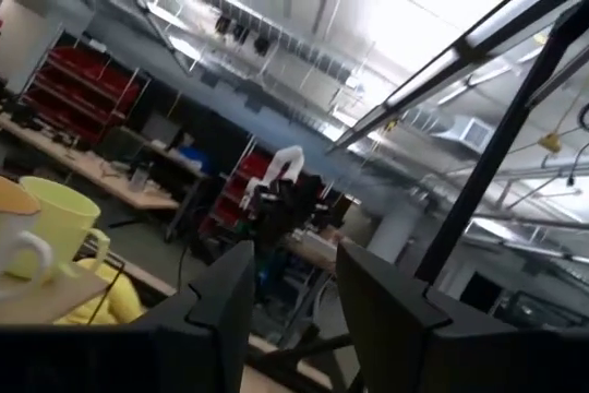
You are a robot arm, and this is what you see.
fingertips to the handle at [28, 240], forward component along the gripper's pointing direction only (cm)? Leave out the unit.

14.4

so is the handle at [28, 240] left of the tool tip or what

yes

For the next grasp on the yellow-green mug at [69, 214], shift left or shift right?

left

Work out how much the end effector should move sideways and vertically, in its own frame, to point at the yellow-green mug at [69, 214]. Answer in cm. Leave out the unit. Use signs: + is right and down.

[-21.4, 8.0]

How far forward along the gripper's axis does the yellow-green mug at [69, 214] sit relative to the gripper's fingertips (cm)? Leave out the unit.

23.3

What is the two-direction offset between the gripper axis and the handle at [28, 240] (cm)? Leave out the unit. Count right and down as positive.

[-19.5, 6.5]

